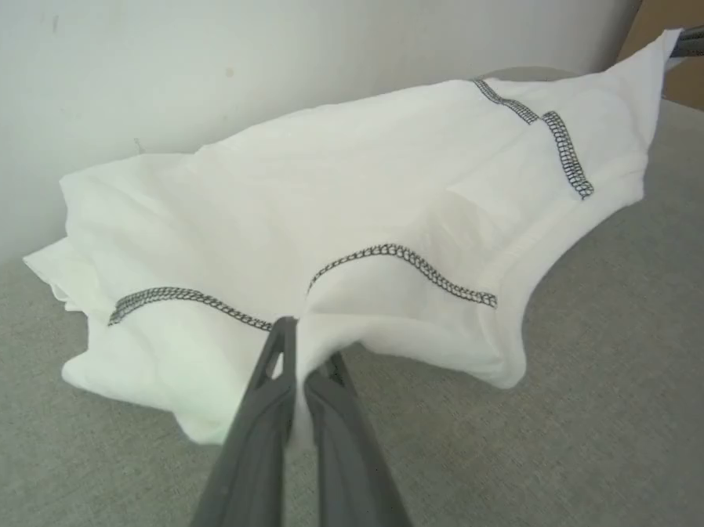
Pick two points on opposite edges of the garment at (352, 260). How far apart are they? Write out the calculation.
True size ≈ 30.0 cm
Edges: (89, 317), (640, 198)
Apparent size = √((640 - 89)² + (317 - 198)²) = 564 px
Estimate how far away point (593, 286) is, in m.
0.213
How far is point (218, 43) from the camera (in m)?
0.404
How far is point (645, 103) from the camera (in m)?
0.190
